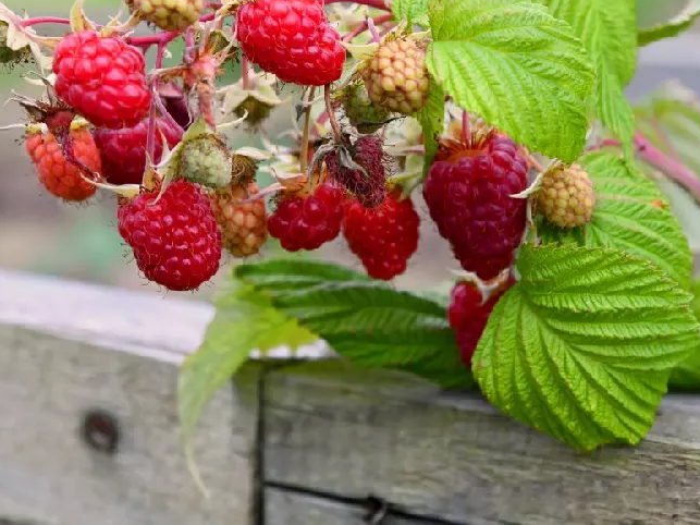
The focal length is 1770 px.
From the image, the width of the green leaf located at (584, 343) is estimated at 1.5 inches.
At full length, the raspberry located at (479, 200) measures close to 1.0 inches.
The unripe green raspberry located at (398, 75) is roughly 0.5 inches across.
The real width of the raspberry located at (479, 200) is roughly 0.7 inches.
